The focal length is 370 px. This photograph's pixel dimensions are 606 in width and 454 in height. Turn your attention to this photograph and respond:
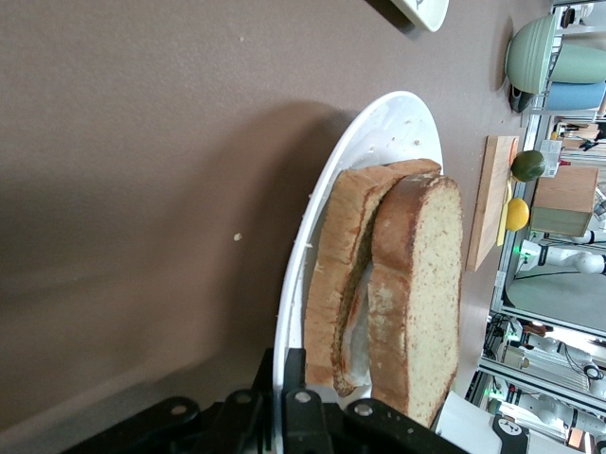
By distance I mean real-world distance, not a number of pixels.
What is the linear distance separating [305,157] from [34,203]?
11.7 cm

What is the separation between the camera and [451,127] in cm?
39.4

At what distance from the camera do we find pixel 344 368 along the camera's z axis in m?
0.161

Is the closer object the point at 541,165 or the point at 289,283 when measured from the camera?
the point at 289,283

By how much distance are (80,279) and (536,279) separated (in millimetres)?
2600

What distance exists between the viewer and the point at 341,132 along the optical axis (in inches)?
8.07

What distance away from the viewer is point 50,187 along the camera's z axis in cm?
9.2

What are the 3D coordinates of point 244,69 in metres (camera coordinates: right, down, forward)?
(-0.023, -0.061, 0.138)

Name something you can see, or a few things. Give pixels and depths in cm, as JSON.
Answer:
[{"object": "top slice", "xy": [426, 285], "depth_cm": 16.2}]

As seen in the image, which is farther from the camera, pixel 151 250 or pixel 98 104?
pixel 151 250

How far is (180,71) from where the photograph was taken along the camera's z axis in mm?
116

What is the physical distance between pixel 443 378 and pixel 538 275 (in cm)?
249.4

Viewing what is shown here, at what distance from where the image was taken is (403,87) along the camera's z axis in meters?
0.268

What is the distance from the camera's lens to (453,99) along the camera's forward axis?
1.254 ft

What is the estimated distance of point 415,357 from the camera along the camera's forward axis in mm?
158

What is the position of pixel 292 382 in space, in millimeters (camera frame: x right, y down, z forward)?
(-5, 54, 130)

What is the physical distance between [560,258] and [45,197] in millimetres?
2695

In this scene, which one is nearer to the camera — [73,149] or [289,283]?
[73,149]
